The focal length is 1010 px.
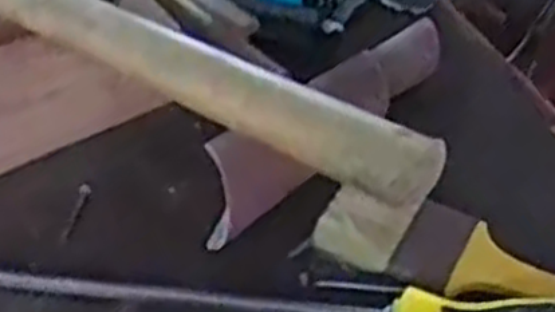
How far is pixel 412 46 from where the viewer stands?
20.08 inches

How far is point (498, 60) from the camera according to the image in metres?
0.543

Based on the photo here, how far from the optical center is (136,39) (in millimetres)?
457

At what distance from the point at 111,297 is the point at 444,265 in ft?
0.460

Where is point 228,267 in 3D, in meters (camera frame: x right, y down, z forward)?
(-0.021, 0.048, 0.444)

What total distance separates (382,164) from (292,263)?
84mm

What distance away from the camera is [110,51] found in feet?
1.495

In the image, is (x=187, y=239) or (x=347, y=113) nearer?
(x=347, y=113)

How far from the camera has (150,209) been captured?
1.537 feet

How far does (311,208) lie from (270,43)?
0.116m

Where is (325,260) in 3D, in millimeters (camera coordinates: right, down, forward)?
(21, 46, 443)

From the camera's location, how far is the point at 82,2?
0.476 metres

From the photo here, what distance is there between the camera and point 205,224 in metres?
0.456

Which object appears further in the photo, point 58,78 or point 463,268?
point 58,78

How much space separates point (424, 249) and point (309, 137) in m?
0.080

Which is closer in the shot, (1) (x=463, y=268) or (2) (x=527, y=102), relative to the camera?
(1) (x=463, y=268)

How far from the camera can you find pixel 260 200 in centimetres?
44.4

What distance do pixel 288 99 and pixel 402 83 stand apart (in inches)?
4.39

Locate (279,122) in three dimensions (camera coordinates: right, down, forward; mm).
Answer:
(1, -14, 410)

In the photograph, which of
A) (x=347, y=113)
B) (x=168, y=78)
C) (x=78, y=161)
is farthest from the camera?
(x=78, y=161)

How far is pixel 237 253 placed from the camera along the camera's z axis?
0.445 metres

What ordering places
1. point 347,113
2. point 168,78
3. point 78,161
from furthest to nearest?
point 78,161, point 168,78, point 347,113

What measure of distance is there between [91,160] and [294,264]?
0.369 feet
